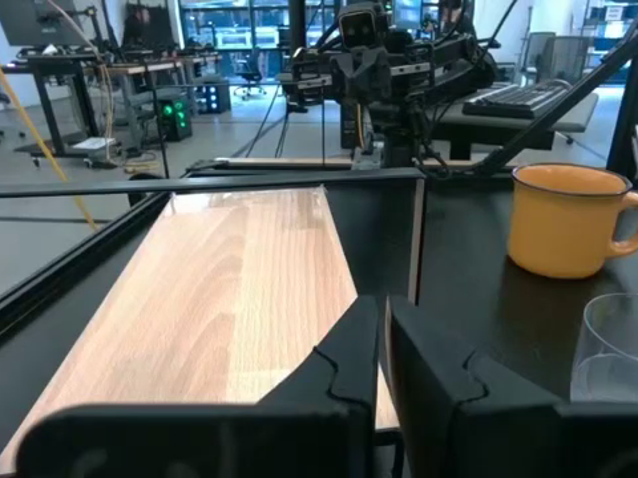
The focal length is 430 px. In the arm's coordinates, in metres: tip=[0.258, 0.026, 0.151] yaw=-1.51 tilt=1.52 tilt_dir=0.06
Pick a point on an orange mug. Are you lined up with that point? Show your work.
Orange mug: pixel (570, 198)
Where the gripper would land if lowered vertically: below the picture
Gap right in the picture ≈ 0.198 m
Gap up in the picture ≈ 0.288 m
Picture right, in the arm's axes = (cos(yaw), sin(yaw)) = (cos(-1.51), sin(-1.51)) = (0.061, -0.998)
Picture up, in the arm's axes = (-sin(yaw), cos(yaw)) = (0.998, 0.061)
Move = gap right × picture right + gap up × picture up = 0.198 × (0.061, -0.998) + 0.288 × (0.998, 0.061) = (0.300, -0.180) m
New position = tip + move = (0.258, 0.026) + (0.300, -0.180) = (0.558, -0.154) m
Length of the move = √(0.300² + (-0.180)²) = 0.350 m
Lined up (within 0.02 m)? 0.350 ≥ 0.02, so no
